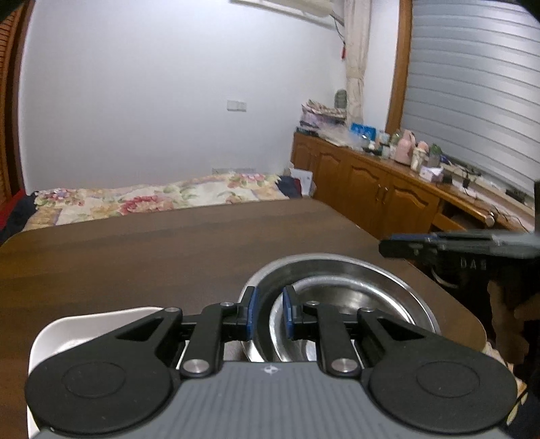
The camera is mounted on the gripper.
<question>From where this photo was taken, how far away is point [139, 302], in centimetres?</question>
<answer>The depth is 23.4 cm.</answer>
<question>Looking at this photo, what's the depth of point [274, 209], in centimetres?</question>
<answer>Roughly 49.0 cm.</answer>
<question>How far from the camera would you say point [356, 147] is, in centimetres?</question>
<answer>It's about 167.2 cm away.</answer>
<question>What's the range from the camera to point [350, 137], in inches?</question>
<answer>Roughly 68.5 in from the viewpoint.</answer>
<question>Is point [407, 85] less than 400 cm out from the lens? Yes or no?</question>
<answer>yes</answer>
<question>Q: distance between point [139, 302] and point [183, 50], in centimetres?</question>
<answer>Close to 196.4 cm.</answer>
